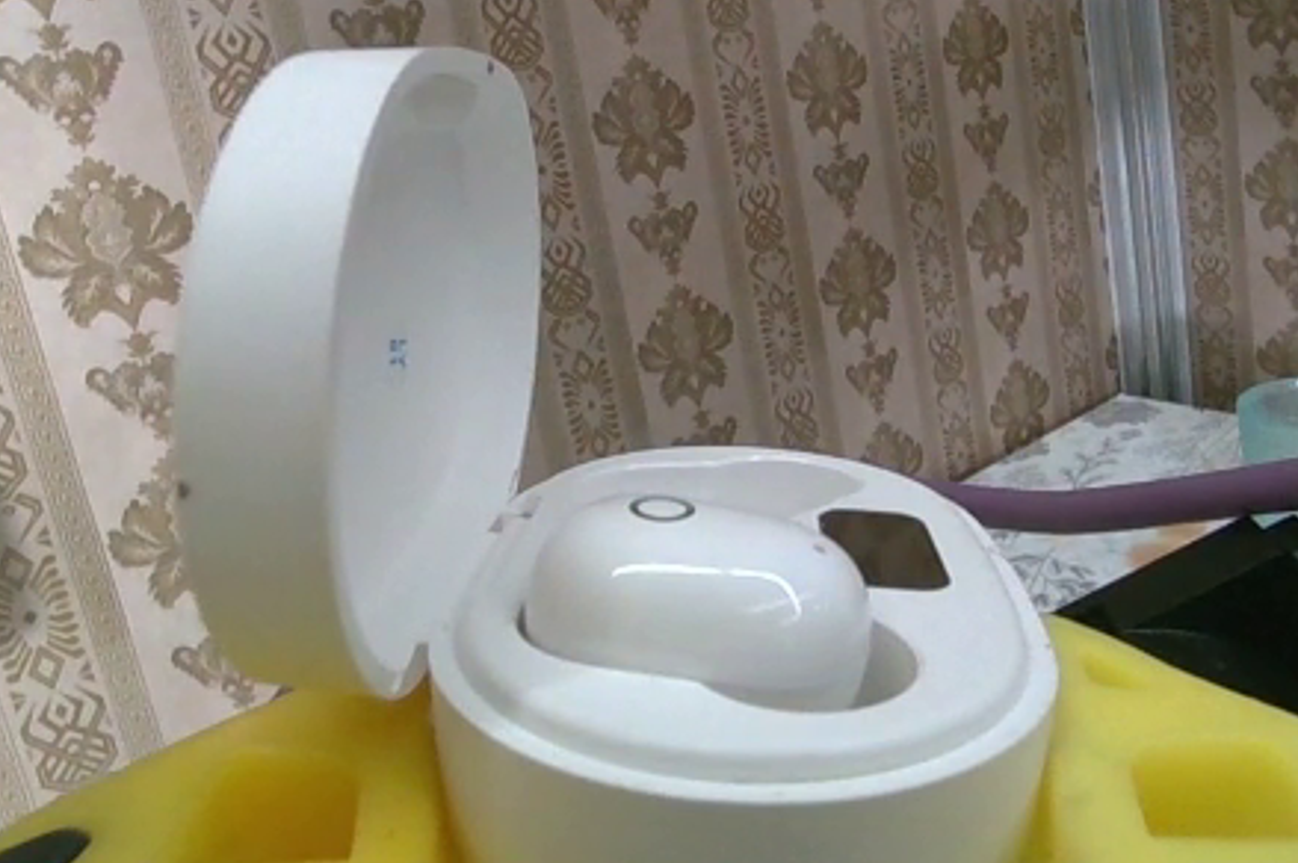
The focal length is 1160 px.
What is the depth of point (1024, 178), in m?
0.86
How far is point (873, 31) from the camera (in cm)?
76.0
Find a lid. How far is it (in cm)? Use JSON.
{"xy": [320, 430], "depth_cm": 5.3}
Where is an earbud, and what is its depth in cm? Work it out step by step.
Pixel: (734, 601)
Opposite edges: (538, 557), (867, 633)
Size in pixels = sqrt((867 - 538)**2 + (633 - 557)**2) = 338 px
True size ~ 2.0 cm
Distance from the camera = focal length * true size / size in pixels = 1160 * 2.0 / 338 = 6.9 cm
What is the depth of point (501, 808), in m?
0.06
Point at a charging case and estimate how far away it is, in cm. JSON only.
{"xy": [649, 823], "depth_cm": 5.6}
